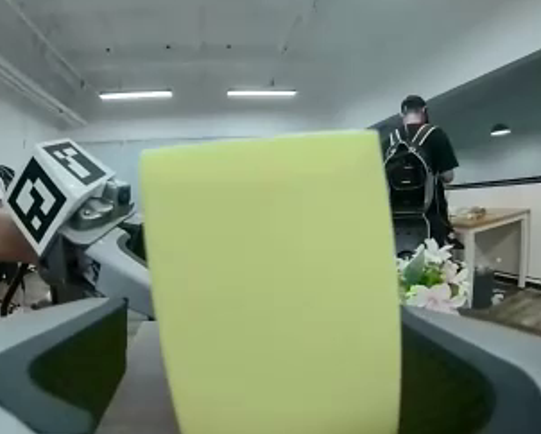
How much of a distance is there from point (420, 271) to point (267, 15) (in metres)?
4.06

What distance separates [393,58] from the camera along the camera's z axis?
3361 millimetres

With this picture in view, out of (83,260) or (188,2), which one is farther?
(188,2)

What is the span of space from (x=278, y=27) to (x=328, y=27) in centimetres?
80.0

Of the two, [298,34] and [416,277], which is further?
[298,34]

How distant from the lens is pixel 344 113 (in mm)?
5030

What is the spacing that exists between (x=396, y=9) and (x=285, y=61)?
2.24 metres

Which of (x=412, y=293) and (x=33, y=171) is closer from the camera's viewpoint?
(x=33, y=171)

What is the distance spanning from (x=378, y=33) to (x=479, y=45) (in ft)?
5.99

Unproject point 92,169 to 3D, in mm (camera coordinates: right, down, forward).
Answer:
(-169, -41, 222)

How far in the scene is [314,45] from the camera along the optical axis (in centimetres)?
407.2

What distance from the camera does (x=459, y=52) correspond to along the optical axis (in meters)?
2.34

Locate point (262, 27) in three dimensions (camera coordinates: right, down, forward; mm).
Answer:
(-89, -2887, 3518)

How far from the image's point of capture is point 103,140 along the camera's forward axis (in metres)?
4.76

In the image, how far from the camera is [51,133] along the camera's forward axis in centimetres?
431.9

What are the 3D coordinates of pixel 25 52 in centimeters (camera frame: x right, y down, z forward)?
(-399.0, -253.0, 286.8)

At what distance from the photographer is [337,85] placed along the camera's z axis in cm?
503.4

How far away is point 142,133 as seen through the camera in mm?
4943

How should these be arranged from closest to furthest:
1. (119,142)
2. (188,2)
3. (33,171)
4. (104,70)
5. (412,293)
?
(33,171) → (412,293) → (188,2) → (104,70) → (119,142)

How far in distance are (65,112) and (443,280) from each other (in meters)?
5.92

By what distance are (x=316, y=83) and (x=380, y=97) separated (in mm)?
2160

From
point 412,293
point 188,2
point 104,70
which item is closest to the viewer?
point 412,293

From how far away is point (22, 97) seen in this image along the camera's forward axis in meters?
3.43
